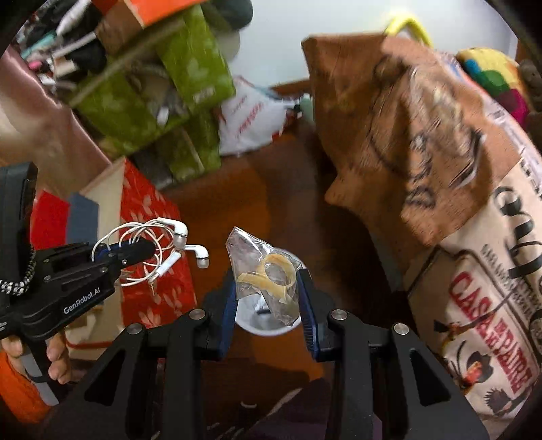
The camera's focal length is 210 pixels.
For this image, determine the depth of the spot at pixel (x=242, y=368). about 506 mm
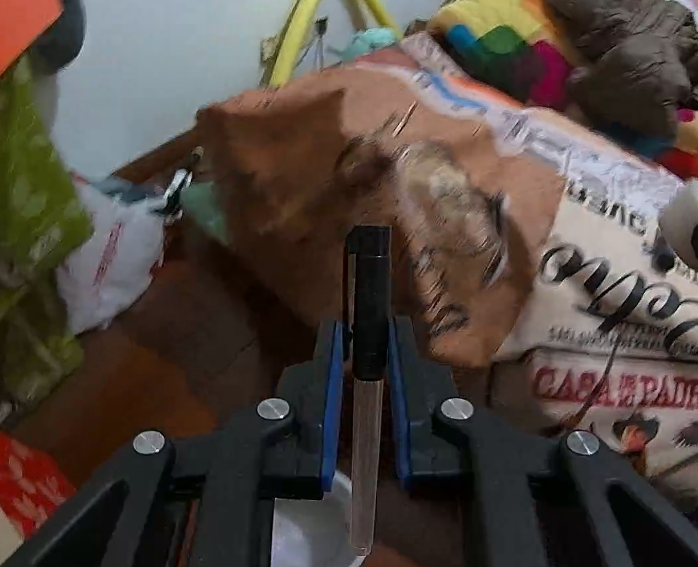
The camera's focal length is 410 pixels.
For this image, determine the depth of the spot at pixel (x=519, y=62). about 705 mm
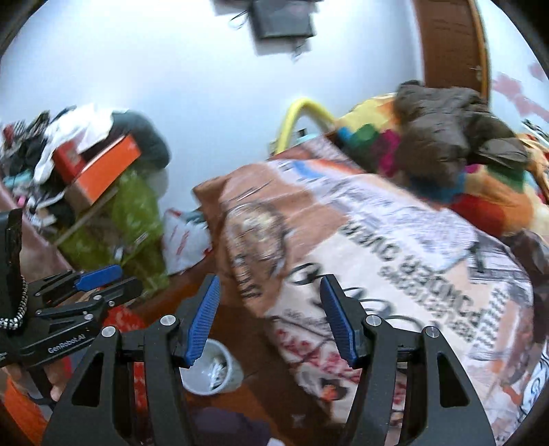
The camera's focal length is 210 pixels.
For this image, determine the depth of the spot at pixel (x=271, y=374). about 613 mm
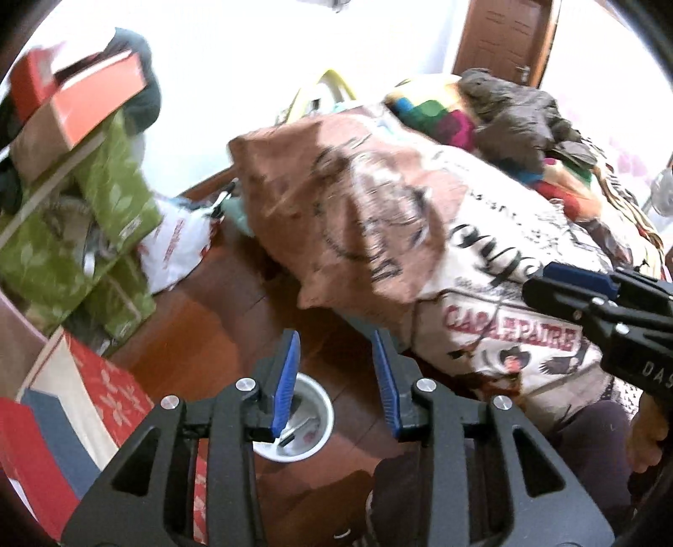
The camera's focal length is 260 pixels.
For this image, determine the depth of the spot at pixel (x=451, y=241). about 357 mm
